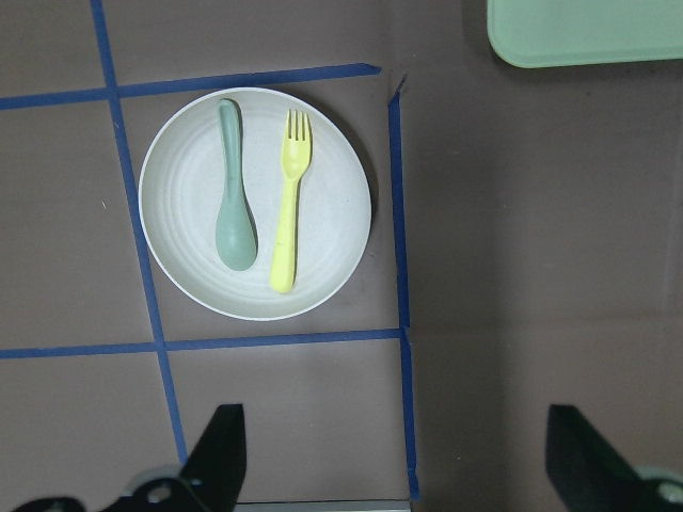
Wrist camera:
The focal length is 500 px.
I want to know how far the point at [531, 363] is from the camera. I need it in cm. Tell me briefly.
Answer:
The camera sees the point at [531, 363] at a depth of 48.0 cm.
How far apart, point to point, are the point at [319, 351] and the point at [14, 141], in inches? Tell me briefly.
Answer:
From the point at [319, 351] to the point at [14, 141] it is 13.1 in.
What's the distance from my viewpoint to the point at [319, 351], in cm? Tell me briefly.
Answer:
Seen from the camera, the point at [319, 351] lies at a depth of 48.5 cm.
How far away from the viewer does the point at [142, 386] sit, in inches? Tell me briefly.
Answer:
The point at [142, 386] sits 19.8 in from the camera.
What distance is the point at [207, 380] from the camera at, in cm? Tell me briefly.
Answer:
The camera is separated from the point at [207, 380] by 49.9 cm.
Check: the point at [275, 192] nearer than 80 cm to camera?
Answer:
yep
